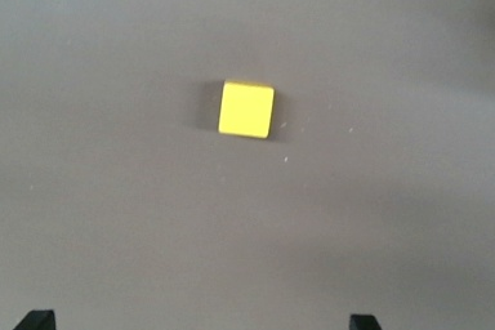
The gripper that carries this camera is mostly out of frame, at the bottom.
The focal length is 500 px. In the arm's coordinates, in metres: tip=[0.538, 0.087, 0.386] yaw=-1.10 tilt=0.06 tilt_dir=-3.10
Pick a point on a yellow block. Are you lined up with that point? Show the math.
Yellow block: pixel (246, 111)
Going straight down, the gripper lands at: (236, 138)
Gap right in the image ≈ 0.012 m
Gap up in the image ≈ 0.034 m
Image right, in the arm's axes = (cos(yaw), sin(yaw)) = (cos(-1.10), sin(-1.10)) = (0.454, -0.891)
Image up, in the arm's axes = (-sin(yaw), cos(yaw)) = (0.891, 0.454)
Move = gap right × image right + gap up × image up = 0.012 × (0.454, -0.891) + 0.034 × (0.891, 0.454) = (0.036, 0.005) m
New position = tip + move = (0.538, 0.087) + (0.036, 0.005) = (0.574, 0.092) m
Distance to move = √(0.036² + 0.005²) = 0.036 m
Lined up (within 0.02 m)? 0.036 ≥ 0.02, so no
